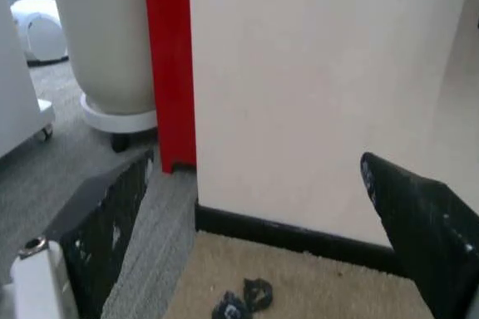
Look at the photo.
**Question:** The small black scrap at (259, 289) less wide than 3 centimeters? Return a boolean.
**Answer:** False

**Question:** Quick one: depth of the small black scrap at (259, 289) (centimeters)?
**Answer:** 56.7 centimeters.

